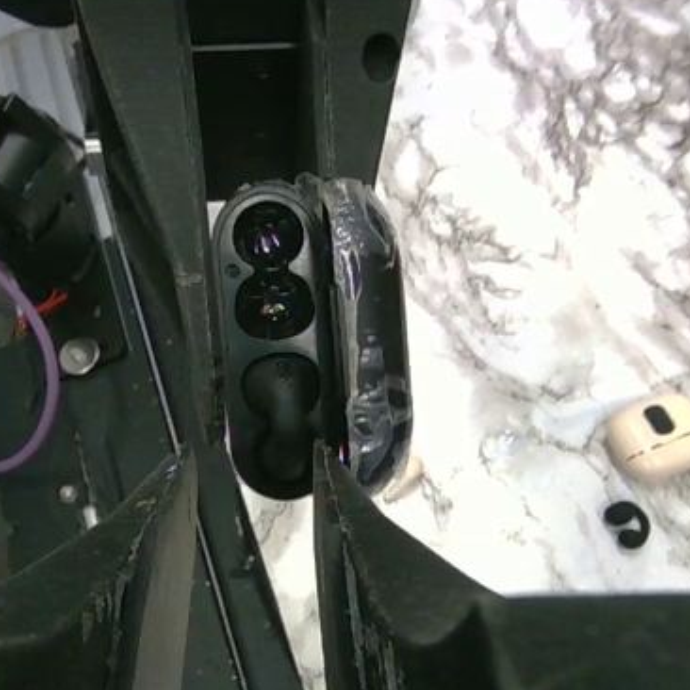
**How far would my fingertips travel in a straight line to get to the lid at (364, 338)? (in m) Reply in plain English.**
0.035 m.

